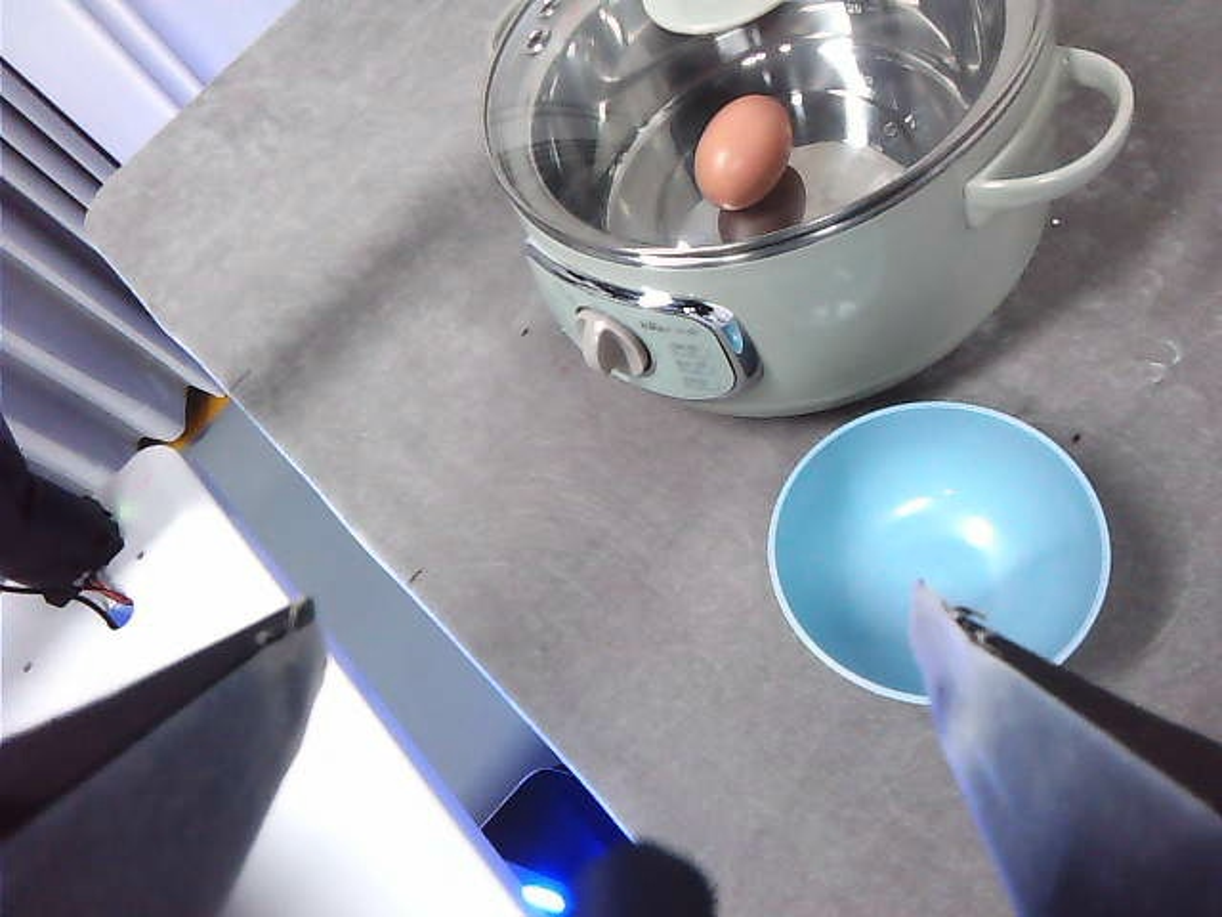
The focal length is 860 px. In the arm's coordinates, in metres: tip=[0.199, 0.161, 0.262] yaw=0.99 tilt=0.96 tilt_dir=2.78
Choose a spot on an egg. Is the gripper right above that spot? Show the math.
Egg: at (741, 149)
Going straight down, the gripper lands at: (805, 847)
Offset right in the image ≈ 0.011 m (measured parallel to the ground, though from here the point appears left of the landing spot)
Offset up in the image ≈ 0.284 m
Image right, in the arm's axes = (cos(yaw), sin(yaw)) = (cos(0.99), sin(0.99)) = (0.549, 0.836)
Image up, in the arm's axes = (-sin(yaw), cos(yaw)) = (-0.836, 0.549)
Move = offset right × image right + offset up × image up = 0.011 × (0.549, 0.836) + 0.284 × (-0.836, 0.549) = (-0.231, 0.165) m
Goal = tip + move = (0.199, 0.161) + (-0.231, 0.165) = (-0.032, 0.326) m
Distance to move = √((-0.231)² + 0.165²) = 0.284 m
Lined up (within 0.02 m)? 0.284 ≥ 0.02, so no
